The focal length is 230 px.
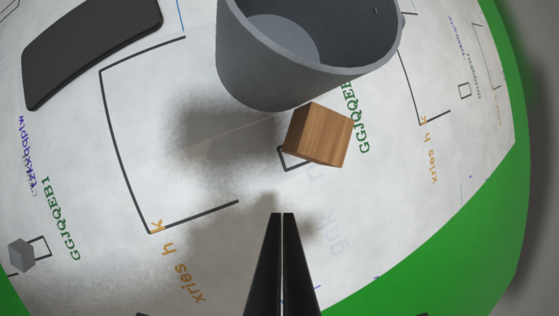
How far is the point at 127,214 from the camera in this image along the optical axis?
147 mm

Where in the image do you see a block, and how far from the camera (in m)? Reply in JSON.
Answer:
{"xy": [318, 135], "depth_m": 0.148}

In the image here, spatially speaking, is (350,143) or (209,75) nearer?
(209,75)

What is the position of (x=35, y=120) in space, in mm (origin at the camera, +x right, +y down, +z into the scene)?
(-222, -34, 115)

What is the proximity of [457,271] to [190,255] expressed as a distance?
2420 millimetres

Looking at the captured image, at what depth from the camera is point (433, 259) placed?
1313 millimetres

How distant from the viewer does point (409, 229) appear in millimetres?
225

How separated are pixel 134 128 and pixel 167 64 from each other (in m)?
0.056

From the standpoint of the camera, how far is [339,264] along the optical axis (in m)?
0.200

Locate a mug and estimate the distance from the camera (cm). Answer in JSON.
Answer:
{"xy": [306, 36], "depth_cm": 17.6}

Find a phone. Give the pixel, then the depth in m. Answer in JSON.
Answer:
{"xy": [83, 43], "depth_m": 0.120}

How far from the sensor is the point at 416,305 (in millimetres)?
1319

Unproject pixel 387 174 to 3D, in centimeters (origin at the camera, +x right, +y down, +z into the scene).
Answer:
(10.9, 1.7, 21.0)

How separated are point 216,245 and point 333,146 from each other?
119 mm

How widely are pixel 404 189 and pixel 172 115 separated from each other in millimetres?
236

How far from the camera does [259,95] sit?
0.431ft

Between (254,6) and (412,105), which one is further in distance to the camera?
(412,105)

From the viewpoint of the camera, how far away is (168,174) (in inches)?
6.14

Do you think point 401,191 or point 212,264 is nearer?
point 212,264

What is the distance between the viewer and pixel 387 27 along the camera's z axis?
0.097m
